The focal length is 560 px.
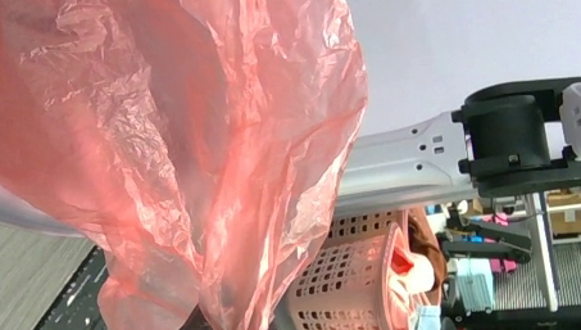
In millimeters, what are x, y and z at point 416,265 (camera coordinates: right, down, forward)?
(195, 158, 876)

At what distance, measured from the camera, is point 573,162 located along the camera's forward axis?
0.503m

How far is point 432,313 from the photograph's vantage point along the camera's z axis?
2.952 feet

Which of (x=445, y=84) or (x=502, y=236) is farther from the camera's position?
(x=502, y=236)

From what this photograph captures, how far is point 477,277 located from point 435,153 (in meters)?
4.003

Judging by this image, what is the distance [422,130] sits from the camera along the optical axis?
54.4 cm

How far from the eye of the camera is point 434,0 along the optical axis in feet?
2.535

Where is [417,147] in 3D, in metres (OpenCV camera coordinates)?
(0.118, -0.015, 0.538)

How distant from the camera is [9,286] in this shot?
0.433 metres

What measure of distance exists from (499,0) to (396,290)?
0.412 meters

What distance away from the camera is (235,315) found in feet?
0.361

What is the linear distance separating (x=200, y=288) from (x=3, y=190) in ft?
0.219

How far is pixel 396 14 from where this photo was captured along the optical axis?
79.3 centimetres

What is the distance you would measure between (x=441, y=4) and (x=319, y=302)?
0.448 metres

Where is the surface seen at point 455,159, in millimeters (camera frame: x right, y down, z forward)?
(150, -3, 526)

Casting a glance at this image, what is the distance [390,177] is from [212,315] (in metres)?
0.457

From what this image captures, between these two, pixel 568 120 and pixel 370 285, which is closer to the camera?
pixel 568 120

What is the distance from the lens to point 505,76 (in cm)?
80.8

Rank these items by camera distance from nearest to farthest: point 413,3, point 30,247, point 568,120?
point 30,247 < point 568,120 < point 413,3

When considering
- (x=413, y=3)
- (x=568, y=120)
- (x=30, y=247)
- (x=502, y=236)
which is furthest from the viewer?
(x=502, y=236)

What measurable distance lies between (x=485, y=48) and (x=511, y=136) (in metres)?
0.318

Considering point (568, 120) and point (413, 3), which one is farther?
point (413, 3)

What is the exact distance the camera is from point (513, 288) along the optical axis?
481.1cm
